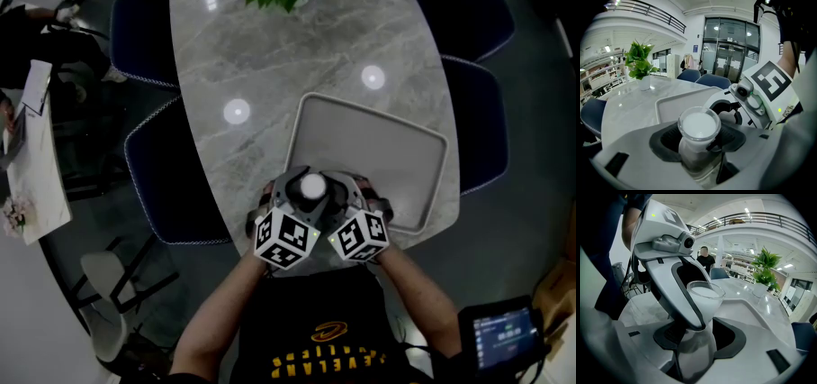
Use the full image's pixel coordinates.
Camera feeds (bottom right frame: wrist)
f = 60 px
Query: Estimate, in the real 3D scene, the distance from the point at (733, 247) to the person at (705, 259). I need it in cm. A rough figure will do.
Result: Roughly 163 centimeters in a straight line.
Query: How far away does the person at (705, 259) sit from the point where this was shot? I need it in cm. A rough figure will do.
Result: Close to 142 centimeters.
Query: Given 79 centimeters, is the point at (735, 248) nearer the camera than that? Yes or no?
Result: no
